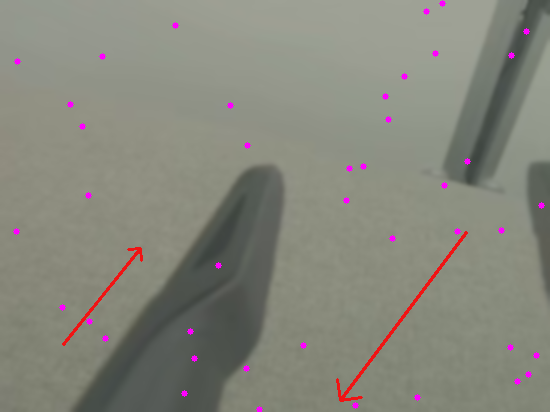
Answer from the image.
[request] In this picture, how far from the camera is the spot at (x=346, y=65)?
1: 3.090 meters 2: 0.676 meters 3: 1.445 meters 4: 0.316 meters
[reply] 2: 0.676 meters
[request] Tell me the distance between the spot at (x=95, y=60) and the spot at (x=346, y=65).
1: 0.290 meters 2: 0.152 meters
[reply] 1: 0.290 meters
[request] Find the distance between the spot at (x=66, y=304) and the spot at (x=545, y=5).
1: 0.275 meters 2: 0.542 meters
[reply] 2: 0.542 meters
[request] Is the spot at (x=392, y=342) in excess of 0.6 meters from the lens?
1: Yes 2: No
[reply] 2: No
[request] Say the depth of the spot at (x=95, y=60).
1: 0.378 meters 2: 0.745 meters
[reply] 2: 0.745 meters
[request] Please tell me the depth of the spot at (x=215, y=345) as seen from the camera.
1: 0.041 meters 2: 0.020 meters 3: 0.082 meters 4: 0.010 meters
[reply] 3: 0.082 meters
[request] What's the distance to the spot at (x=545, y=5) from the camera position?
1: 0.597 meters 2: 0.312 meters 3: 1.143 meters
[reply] 1: 0.597 meters
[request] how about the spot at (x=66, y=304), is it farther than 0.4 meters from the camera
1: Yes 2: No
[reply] 2: No
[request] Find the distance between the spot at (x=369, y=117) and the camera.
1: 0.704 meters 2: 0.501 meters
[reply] 1: 0.704 meters
